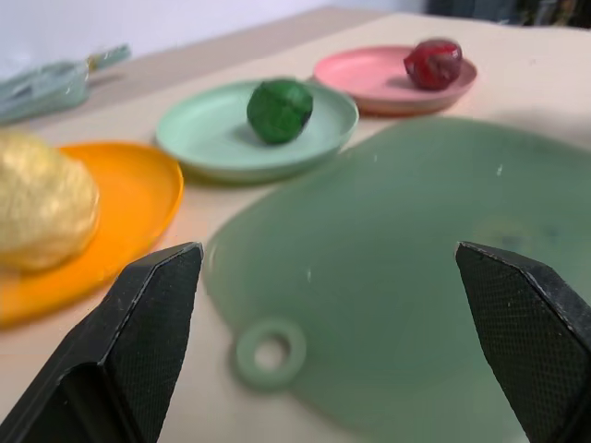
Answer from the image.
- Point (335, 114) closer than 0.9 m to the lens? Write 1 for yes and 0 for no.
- 1
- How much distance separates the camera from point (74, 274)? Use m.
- 0.226 m
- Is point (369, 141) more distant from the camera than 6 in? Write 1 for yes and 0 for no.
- 1
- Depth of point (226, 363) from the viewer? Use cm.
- 17.8 cm
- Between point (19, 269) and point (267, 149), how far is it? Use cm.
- 21.1 cm
